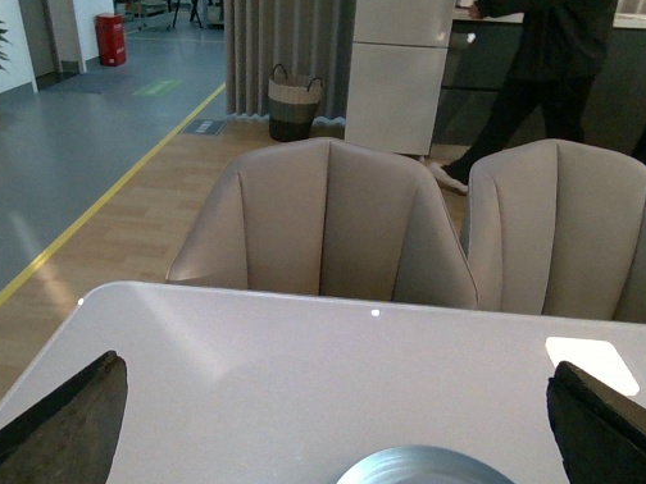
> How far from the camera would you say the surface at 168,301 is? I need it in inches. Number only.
28.7
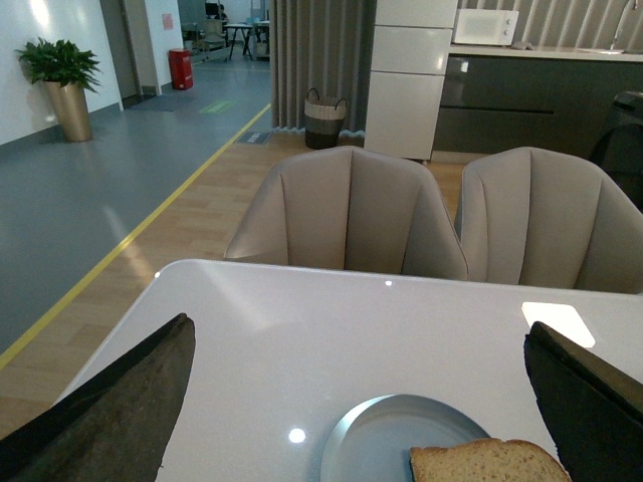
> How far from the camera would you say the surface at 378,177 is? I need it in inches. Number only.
31.9
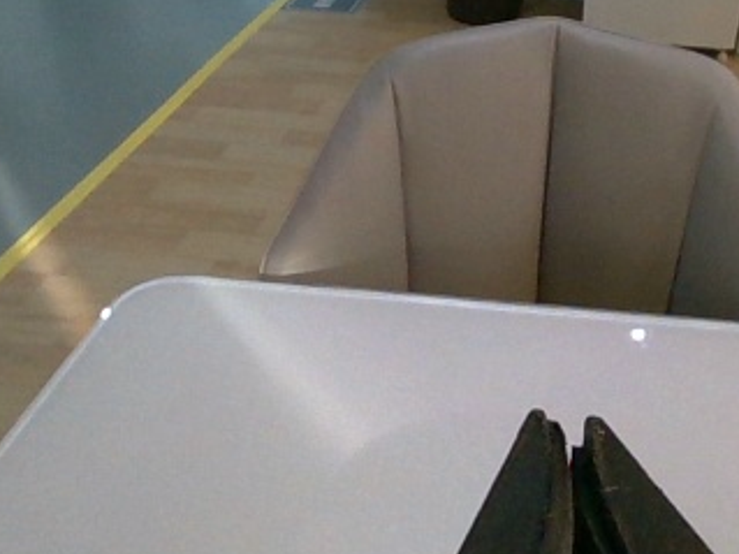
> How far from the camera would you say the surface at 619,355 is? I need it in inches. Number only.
27.5
